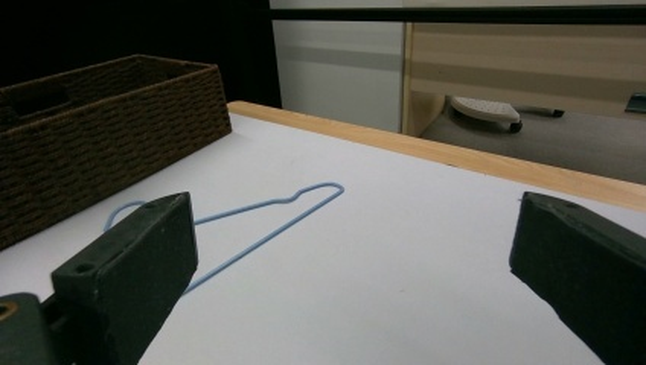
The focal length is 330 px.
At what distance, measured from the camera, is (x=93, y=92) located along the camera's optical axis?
62.5cm

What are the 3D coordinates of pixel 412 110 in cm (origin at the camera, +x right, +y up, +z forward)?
(43.2, 34.8, 159.7)

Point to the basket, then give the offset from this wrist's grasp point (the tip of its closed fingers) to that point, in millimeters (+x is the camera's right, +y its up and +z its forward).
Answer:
[98, 130], offset (-298, 74, 311)

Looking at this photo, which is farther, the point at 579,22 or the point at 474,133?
the point at 474,133

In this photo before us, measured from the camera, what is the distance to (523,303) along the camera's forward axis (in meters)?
0.271

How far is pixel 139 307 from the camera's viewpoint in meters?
0.067

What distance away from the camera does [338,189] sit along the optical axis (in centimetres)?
42.7

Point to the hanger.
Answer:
[262,209]

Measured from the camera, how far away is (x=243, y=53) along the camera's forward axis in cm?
145.9

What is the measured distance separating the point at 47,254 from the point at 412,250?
1.320ft

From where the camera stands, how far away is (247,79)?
1.529 meters

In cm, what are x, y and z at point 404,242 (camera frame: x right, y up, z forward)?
(8.4, -6.2, 34.0)

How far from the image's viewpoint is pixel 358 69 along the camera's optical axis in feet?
5.176

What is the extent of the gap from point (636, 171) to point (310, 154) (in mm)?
1558

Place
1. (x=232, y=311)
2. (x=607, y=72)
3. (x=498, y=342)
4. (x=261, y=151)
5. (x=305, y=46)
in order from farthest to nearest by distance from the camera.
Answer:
1. (x=305, y=46)
2. (x=607, y=72)
3. (x=261, y=151)
4. (x=232, y=311)
5. (x=498, y=342)

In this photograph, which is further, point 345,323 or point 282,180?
point 282,180

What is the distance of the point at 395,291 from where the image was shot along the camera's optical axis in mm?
293

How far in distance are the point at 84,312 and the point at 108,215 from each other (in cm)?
43.7

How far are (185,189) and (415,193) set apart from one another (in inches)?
12.18
